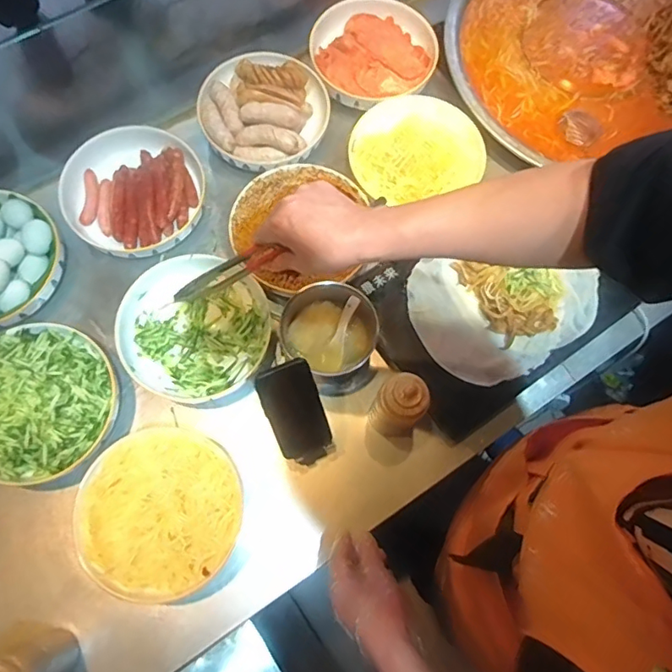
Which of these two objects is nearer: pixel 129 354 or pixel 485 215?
pixel 485 215

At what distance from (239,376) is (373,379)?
0.207 metres

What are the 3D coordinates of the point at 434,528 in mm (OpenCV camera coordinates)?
(243, 474, 1318)

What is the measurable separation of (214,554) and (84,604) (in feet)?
0.652

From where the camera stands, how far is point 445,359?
82.6cm

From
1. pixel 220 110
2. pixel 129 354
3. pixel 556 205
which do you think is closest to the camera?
pixel 556 205

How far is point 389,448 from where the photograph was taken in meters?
0.812

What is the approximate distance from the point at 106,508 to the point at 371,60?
84.6 centimetres

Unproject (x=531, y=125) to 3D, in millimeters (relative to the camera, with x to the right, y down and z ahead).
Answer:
(341, -367, 941)

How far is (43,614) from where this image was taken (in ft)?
2.338

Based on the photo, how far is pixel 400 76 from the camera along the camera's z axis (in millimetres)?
963

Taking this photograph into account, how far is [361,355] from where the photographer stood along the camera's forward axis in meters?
0.805

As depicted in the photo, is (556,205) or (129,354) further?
(129,354)

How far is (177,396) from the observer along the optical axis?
79.1 cm

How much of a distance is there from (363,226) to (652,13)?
90.4cm

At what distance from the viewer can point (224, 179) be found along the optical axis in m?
0.939

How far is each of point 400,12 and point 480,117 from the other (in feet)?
0.837

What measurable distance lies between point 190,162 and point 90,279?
0.829ft

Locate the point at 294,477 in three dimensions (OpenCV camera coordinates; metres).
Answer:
(-0.061, 0.209, 0.792)

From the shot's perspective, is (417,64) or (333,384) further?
(417,64)

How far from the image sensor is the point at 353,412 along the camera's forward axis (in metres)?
0.821

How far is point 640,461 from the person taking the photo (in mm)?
346

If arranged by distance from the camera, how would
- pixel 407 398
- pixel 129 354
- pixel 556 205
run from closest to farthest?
pixel 556 205 < pixel 407 398 < pixel 129 354
